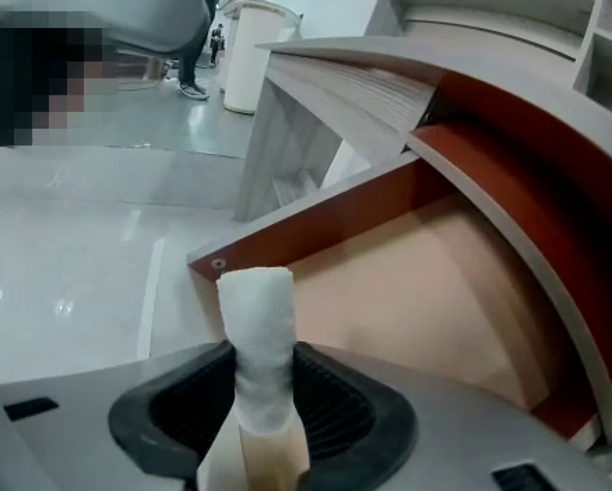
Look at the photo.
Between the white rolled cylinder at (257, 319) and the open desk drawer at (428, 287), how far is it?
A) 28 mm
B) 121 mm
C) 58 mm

B) 121 mm

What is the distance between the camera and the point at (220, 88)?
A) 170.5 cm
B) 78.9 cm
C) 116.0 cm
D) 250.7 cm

A) 170.5 cm

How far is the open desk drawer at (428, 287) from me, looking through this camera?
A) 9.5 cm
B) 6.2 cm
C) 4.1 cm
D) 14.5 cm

D) 14.5 cm

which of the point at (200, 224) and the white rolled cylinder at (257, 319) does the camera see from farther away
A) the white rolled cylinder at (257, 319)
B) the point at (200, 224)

B) the point at (200, 224)

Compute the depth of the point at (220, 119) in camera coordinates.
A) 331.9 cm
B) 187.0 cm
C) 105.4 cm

C) 105.4 cm

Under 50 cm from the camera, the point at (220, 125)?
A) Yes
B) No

B) No

